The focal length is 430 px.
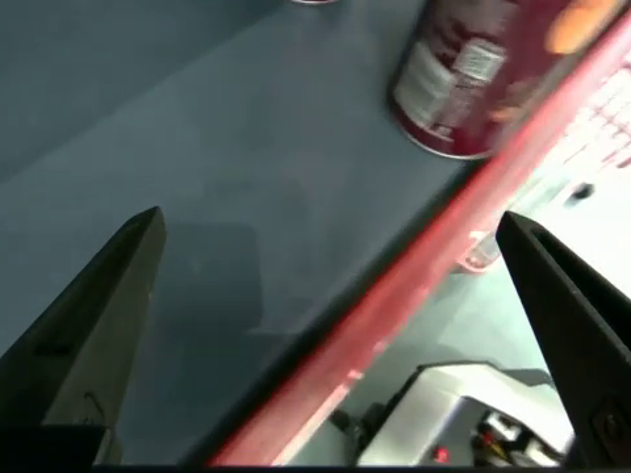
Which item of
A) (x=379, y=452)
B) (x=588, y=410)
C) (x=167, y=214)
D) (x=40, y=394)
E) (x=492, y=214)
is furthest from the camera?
(x=379, y=452)

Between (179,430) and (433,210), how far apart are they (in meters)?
0.138

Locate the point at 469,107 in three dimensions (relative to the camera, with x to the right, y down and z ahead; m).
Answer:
(0.066, -0.055, 0.186)

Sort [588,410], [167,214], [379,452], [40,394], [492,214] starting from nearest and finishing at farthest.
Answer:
[40,394] < [588,410] < [167,214] < [492,214] < [379,452]

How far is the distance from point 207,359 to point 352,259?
7.0 cm

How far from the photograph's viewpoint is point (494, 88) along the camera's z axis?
0.582 ft

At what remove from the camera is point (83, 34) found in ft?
0.715

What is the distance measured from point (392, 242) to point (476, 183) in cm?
5.5

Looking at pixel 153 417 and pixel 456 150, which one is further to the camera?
pixel 456 150

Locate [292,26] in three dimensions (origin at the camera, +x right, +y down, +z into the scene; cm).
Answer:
(-1.3, -11.4, 23.4)

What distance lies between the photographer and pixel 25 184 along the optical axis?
18.2 centimetres

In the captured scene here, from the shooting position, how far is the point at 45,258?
16.9cm

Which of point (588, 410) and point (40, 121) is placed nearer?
point (588, 410)

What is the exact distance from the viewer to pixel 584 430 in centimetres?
9.0

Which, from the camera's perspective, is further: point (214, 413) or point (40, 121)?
point (40, 121)

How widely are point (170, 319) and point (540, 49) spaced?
0.567ft

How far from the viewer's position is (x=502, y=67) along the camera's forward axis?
169mm

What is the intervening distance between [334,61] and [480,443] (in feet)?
3.033

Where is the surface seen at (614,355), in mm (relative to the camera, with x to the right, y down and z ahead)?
(57, 23, 83)

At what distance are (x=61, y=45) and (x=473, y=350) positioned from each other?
1190mm

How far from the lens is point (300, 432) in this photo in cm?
16.5

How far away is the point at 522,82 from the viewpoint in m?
0.175

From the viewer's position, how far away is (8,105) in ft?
0.645
